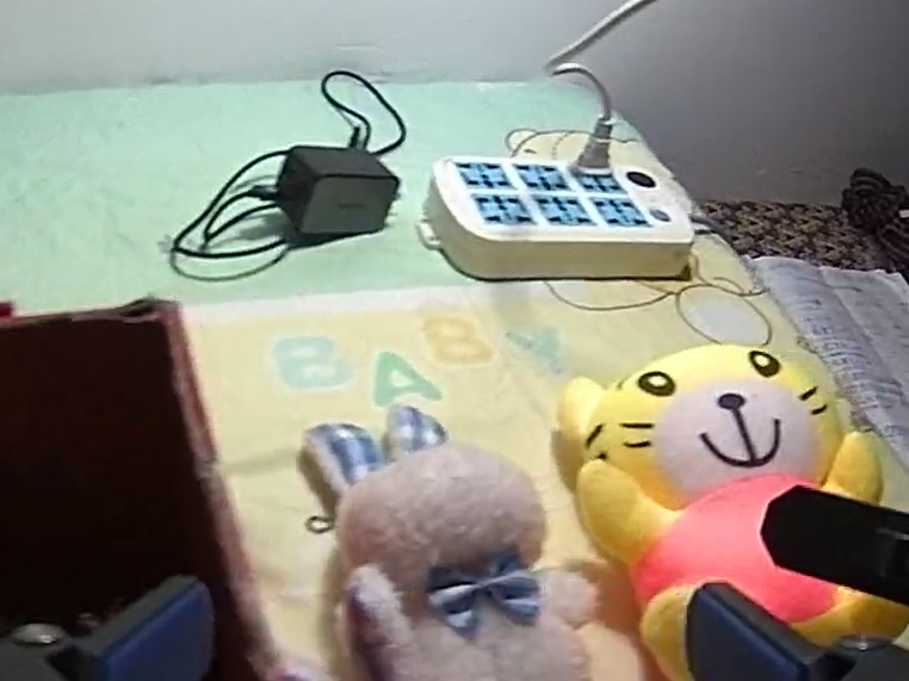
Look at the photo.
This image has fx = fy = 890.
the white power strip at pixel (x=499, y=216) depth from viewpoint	52.1 cm.
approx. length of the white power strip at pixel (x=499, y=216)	17.3 cm.
